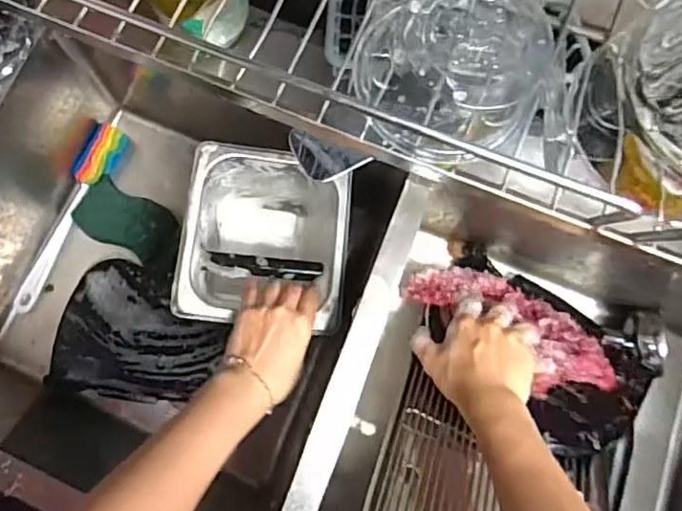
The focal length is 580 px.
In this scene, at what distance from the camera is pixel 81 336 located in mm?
677

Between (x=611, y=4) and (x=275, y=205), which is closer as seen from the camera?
(x=611, y=4)

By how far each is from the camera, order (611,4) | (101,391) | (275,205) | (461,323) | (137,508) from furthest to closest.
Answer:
(275,205)
(101,391)
(461,323)
(137,508)
(611,4)

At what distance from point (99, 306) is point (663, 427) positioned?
0.661 metres

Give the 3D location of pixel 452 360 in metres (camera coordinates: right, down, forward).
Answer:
(0.097, 0.089, 0.563)

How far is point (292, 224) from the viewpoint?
732mm

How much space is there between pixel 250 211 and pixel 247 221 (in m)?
0.014

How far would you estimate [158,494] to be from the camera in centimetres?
38.2

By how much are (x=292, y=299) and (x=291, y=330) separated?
38 millimetres

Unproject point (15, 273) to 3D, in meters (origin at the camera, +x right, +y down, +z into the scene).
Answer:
(-0.399, 0.021, 0.674)

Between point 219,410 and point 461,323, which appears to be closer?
point 219,410

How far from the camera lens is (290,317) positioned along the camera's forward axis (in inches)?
20.63

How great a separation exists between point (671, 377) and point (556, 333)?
0.635 ft

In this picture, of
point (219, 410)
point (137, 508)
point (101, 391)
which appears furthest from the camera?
point (101, 391)

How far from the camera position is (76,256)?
2.270 feet

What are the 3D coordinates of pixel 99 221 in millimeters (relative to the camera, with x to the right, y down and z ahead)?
(-305, -43, 694)

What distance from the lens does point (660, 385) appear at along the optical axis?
749mm

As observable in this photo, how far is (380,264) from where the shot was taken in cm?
51.2

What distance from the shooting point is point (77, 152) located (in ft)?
2.265

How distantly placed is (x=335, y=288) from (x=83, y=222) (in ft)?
1.126

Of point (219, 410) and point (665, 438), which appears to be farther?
point (665, 438)

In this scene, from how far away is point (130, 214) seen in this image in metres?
0.693

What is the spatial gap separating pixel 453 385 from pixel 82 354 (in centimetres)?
41.8
